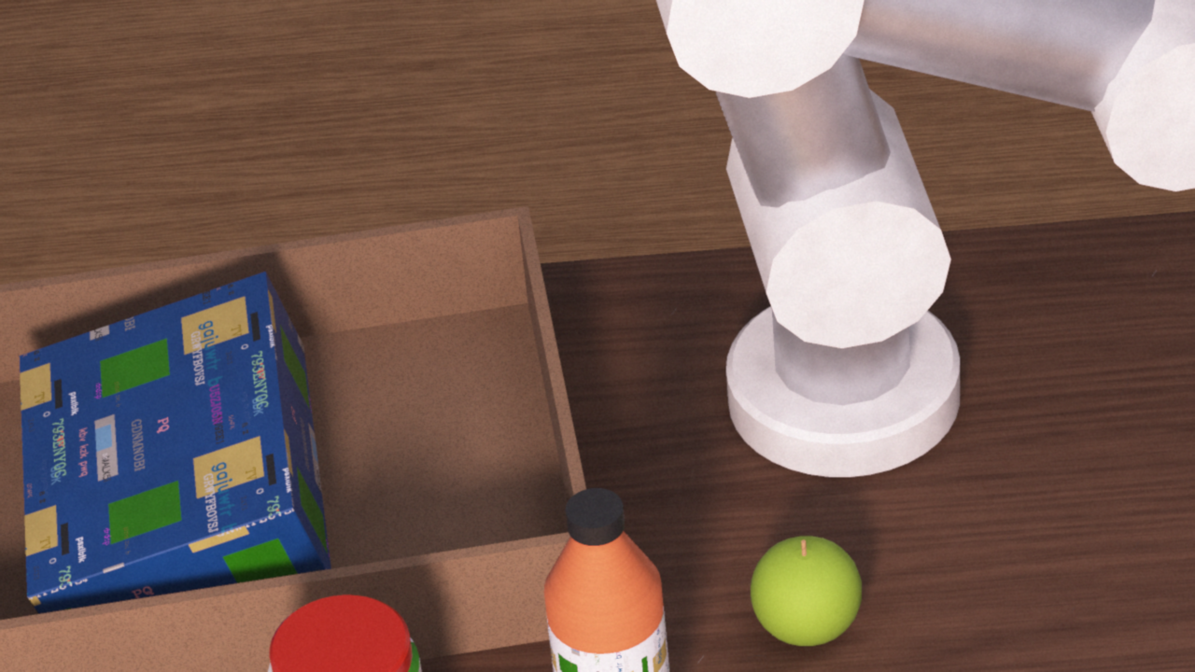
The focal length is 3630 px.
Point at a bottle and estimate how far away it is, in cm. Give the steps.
Location: (604, 595)
Endpoints: (544, 587), (659, 577)
Apparent size = √((659 − 544)² + (587 − 577)²) = 115 px
Actual size ≈ 6.0 cm
Distance = focal length × actual size ÷ apparent size = 3630 × 6.0 ÷ 115 = 189.4 cm
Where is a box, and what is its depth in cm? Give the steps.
Location: (171, 454)
Endpoints: (23, 462), (312, 418)
Apparent size = √((312 − 23)² + (462 − 418)²) = 292 px
Actual size ≈ 17.1 cm
Distance = focal length × actual size ÷ apparent size = 3630 × 17.1 ÷ 292 = 212.6 cm
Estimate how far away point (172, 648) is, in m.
2.04
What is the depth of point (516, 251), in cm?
226.7
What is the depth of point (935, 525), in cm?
212.3
